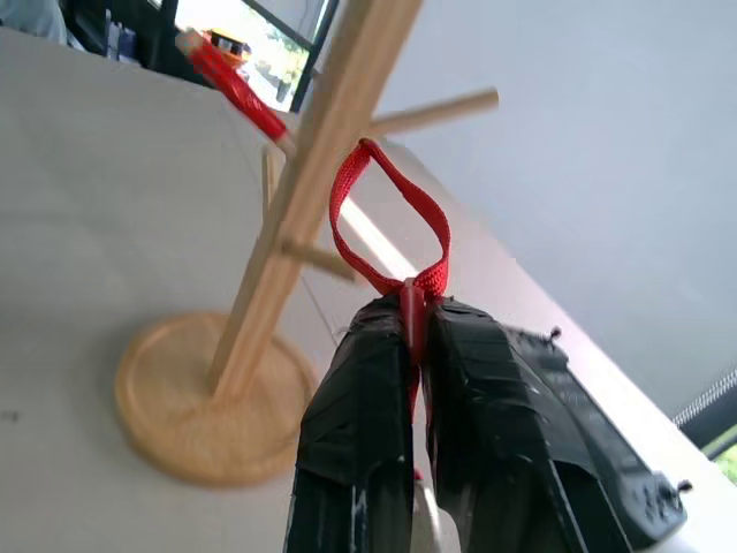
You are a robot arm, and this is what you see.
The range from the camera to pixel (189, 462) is 23.3 centimetres.
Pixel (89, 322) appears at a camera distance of 28.3 centimetres.
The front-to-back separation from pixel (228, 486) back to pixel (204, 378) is 3.6 centimetres.
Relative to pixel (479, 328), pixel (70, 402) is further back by 16.4 centimetres.
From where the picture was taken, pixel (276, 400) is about 28.5 centimetres away.
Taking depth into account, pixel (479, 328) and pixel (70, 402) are 24.7 centimetres apart.
